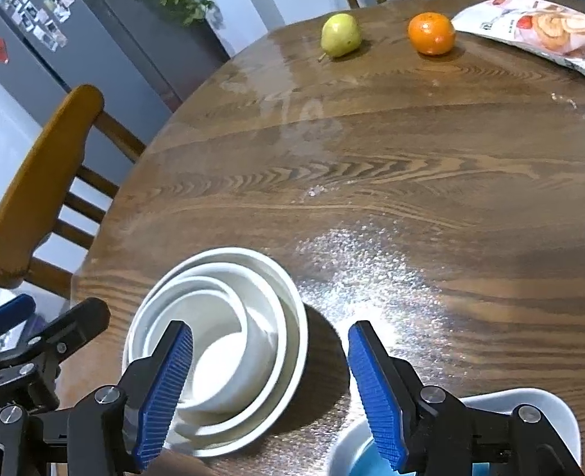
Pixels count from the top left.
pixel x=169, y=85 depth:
1.14 m
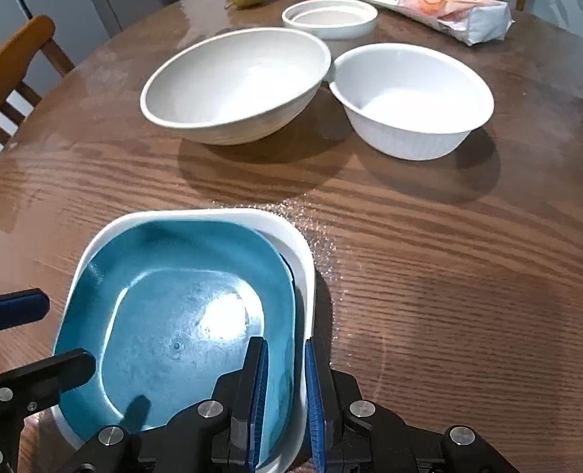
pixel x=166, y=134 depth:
0.27 m
